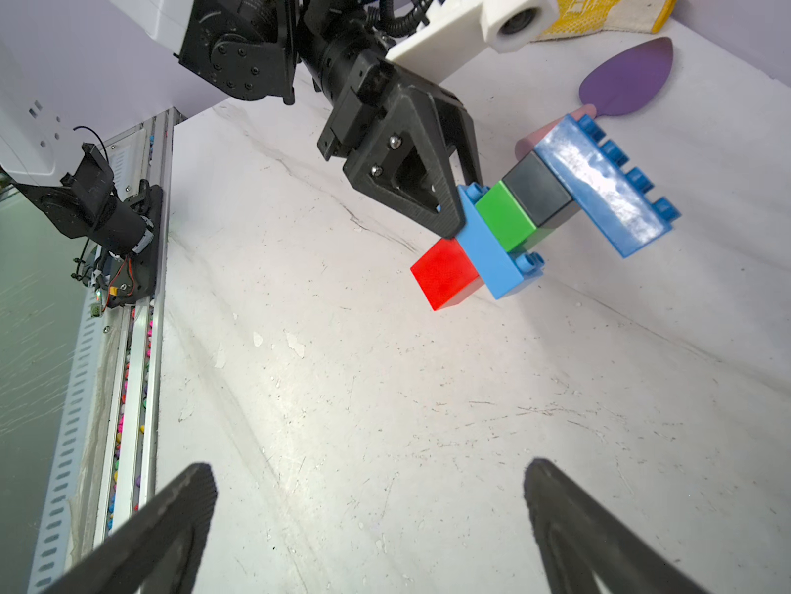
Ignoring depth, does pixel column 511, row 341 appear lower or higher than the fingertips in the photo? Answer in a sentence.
In the photo, pixel column 511, row 341 appears higher than the fingertips.
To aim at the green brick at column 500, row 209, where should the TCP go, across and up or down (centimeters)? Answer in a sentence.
To center the green brick at column 500, row 209 on the tool axis, the gripper moves 7.3 centimeters right and 4.3 centimeters up.
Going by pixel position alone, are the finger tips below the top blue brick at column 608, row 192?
Yes.
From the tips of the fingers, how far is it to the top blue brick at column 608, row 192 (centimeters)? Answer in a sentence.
The gap between the jaw tips and the top blue brick at column 608, row 192 is about 15.2 centimeters.
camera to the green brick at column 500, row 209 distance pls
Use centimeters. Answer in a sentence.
The camera is separated from the green brick at column 500, row 209 by 18.3 centimeters.
